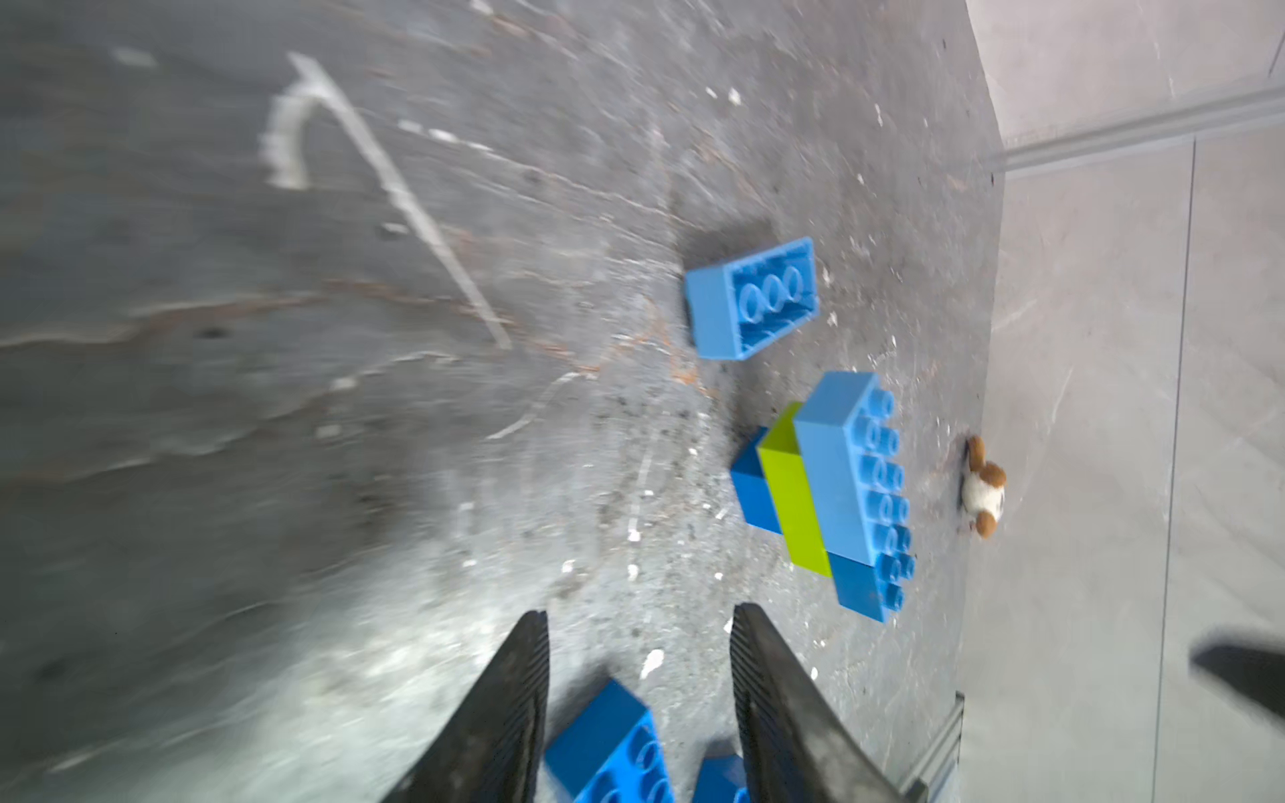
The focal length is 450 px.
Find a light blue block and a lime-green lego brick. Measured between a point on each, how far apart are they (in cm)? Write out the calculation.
Light blue block: pixel (850, 444), depth ≈ 15.2 cm
Lime-green lego brick: pixel (778, 450), depth ≈ 17.5 cm
Offset across the image ≈ 1.8 cm
Depth offset = 17.5 - 15.2 = 2.3 cm
Total distance = √(offset across the image² + depth offset²) = √(1.8² + 2.3²) = 2.9 cm
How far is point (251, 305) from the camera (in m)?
0.09
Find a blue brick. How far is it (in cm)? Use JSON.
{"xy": [751, 296], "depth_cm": 17.0}
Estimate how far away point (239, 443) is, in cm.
8.7
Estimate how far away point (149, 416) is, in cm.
7.9
